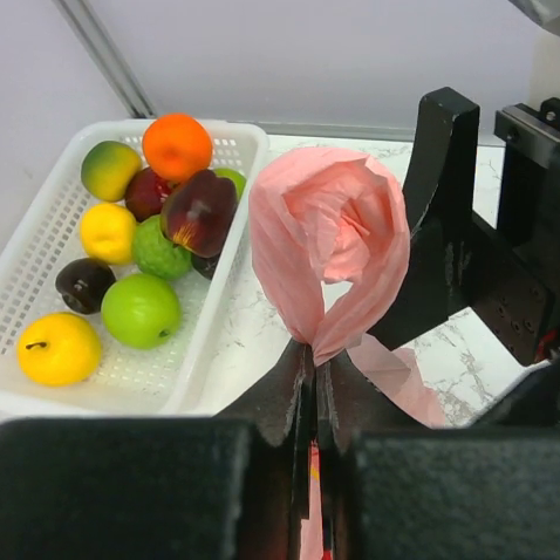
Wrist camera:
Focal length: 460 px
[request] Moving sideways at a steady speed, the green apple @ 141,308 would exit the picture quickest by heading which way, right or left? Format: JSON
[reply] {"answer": "left"}
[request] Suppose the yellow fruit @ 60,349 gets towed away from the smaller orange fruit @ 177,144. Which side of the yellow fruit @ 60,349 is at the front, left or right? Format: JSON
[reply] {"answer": "left"}
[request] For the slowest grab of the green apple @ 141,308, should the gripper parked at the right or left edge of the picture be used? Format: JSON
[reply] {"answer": "right"}
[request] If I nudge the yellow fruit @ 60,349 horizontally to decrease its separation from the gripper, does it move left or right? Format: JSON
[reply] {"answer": "right"}
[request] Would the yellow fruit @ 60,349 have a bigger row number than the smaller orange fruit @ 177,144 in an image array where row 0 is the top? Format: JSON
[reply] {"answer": "yes"}
